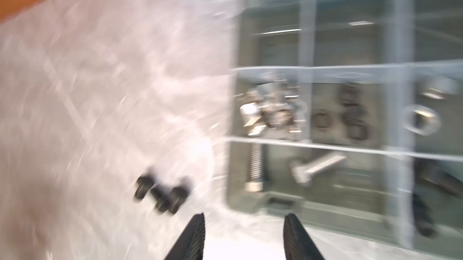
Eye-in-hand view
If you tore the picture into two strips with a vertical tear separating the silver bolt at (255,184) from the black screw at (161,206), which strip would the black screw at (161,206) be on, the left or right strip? left
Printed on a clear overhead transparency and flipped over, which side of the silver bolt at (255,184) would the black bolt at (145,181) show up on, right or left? right
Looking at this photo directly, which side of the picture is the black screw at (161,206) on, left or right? left
